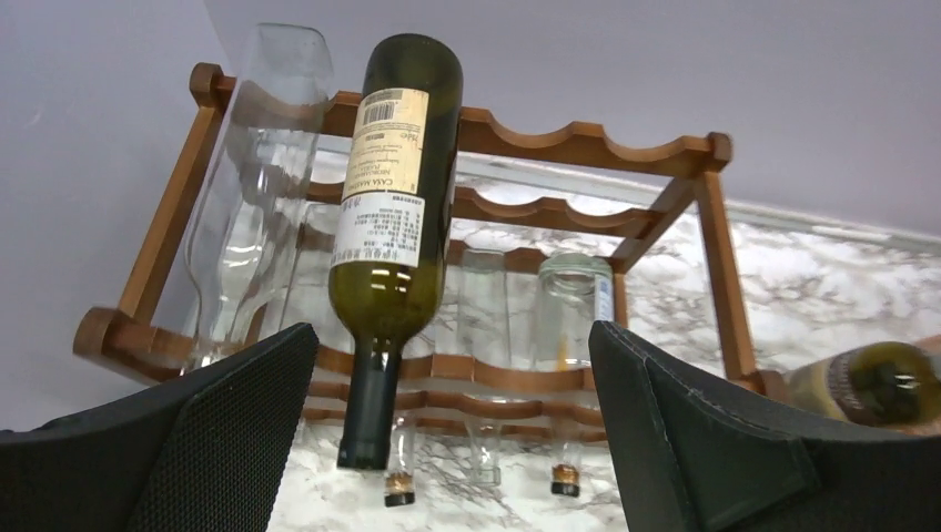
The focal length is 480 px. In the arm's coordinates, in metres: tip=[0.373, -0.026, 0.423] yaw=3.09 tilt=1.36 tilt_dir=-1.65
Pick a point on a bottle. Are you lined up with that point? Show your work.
Bottle: pixel (393, 226)
Going straight down, the gripper lands at: (420, 468)
Offset right in the picture ≈ -0.028 m
Offset up in the picture ≈ 0.107 m
Picture right, in the arm's axes = (cos(yaw), sin(yaw)) = (cos(3.09), sin(3.09)) = (-0.999, 0.052)
Picture up, in the arm's axes = (-sin(yaw), cos(yaw)) = (-0.052, -0.999)
Move = offset right × picture right + offset up × picture up = -0.028 × (-0.999, 0.052) + 0.107 × (-0.052, -0.999) = (0.022, -0.108) m
New position = tip + move = (0.373, -0.026) + (0.022, -0.108) = (0.395, -0.134) m
Length of the move = √(0.022² + (-0.108)²) = 0.110 m
Lined up (within 0.02 m)? 0.110 ≥ 0.02, so no
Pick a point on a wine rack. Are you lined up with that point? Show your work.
Wine rack: pixel (135, 348)
Going straight down, the gripper lands at: (420, 468)
Offset right in the picture ≈ -0.172 m
Offset up in the picture ≈ 0.038 m
Picture right, in the arm's axes = (cos(yaw), sin(yaw)) = (cos(3.09), sin(3.09)) = (-0.999, 0.052)
Picture up, in the arm's axes = (-sin(yaw), cos(yaw)) = (-0.052, -0.999)
Move = offset right × picture right + offset up × picture up = -0.172 × (-0.999, 0.052) + 0.038 × (-0.052, -0.999) = (0.170, -0.047) m
New position = tip + move = (0.373, -0.026) + (0.170, -0.047) = (0.543, -0.073) m
Length of the move = √(0.170² + (-0.047)²) = 0.176 m
Lined up (within 0.02 m)? 0.176 ≥ 0.02, so no
